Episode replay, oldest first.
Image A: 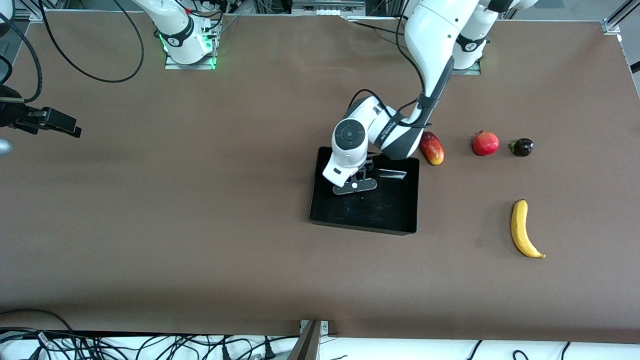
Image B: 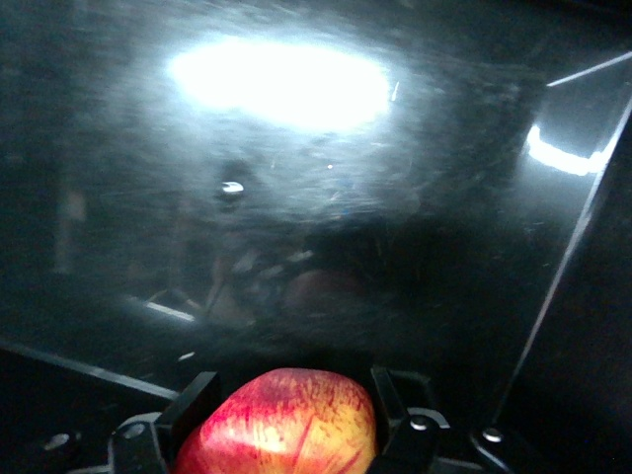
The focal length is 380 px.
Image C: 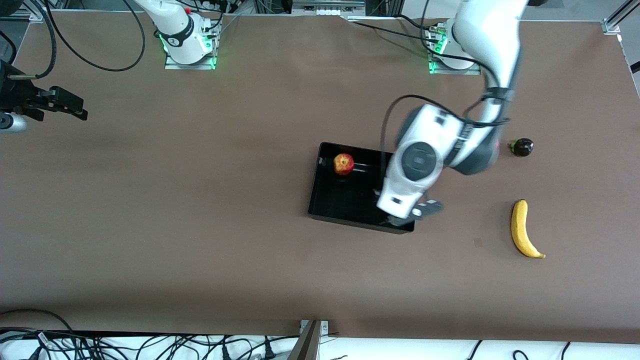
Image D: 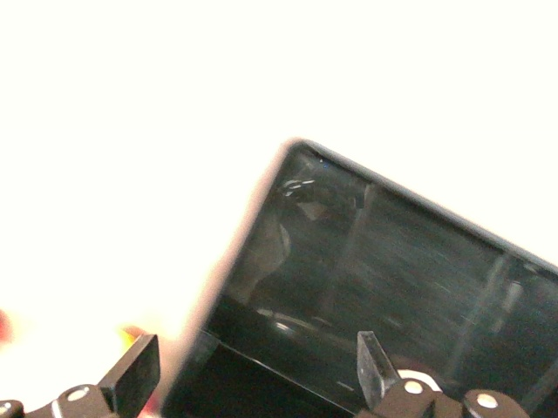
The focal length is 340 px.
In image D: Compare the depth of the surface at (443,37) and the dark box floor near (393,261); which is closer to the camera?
the surface at (443,37)
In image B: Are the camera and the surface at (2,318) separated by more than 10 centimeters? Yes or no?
yes
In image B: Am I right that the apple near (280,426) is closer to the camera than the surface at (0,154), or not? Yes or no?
yes
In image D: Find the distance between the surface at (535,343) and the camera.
roughly 30.2 centimeters
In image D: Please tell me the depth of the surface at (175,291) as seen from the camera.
roughly 34.5 centimeters
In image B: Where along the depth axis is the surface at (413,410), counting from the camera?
roughly 12.7 centimeters
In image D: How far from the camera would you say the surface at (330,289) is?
roughly 31.9 centimeters
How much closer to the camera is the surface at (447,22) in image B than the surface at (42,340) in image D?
24.1 centimeters
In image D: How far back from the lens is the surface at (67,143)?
roughly 32.8 centimeters
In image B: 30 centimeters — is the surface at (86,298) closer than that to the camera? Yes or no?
yes
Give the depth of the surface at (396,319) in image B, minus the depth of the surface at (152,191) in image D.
-15.6 centimeters
